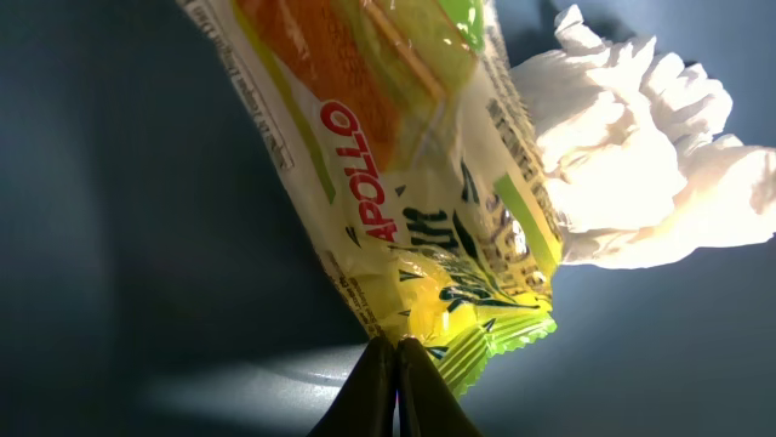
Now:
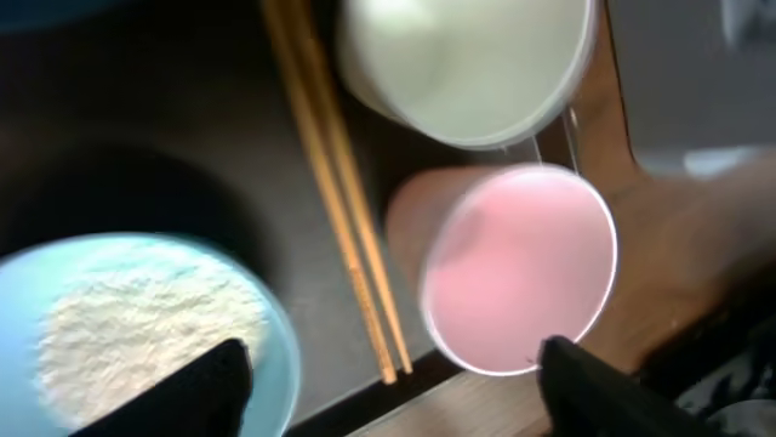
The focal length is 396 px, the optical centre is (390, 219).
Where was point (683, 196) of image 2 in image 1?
out of view
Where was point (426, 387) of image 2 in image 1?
out of view
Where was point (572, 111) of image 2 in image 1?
out of view
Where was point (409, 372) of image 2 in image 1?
out of view
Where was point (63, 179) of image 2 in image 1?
out of view
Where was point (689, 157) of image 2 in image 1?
out of view
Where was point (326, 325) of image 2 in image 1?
out of view
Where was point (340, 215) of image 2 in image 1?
out of view
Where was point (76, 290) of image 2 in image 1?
out of view
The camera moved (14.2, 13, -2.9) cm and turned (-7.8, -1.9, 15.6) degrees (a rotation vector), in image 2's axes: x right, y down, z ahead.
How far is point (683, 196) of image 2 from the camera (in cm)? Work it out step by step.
In image 1: out of view, so can't triangulate
Depth by eye ≈ 26.2 cm
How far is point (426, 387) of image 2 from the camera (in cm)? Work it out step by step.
In image 1: out of view, so can't triangulate
Depth by eye ≈ 22.6 cm
